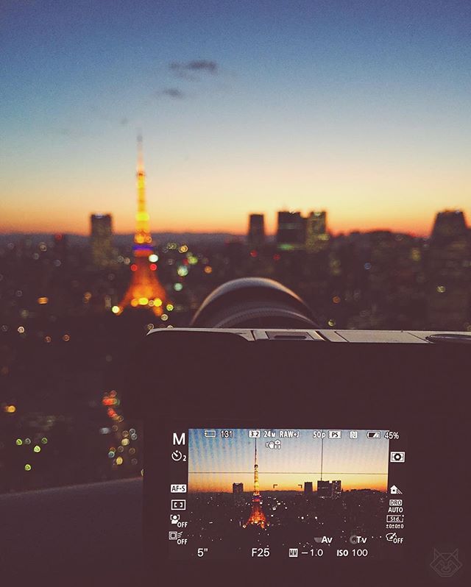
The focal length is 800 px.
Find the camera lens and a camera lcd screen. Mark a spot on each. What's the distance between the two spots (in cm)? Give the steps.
Camera lens: at (253, 307), depth: about 30.7 cm
Camera lcd screen: at (287, 494), depth: about 24.5 cm
Offset in the image plane: about 5.7 cm
Depth offset = 30.7 - 24.5 = 6.2 cm
Total distance = sqrt(offset in the image plane^2 + depth offset^2) = sqrt(5.7^2 + 6.2^2) = 8.4 cm
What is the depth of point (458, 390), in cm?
24.5
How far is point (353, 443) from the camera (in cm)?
24.7
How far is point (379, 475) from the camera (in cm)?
24.7
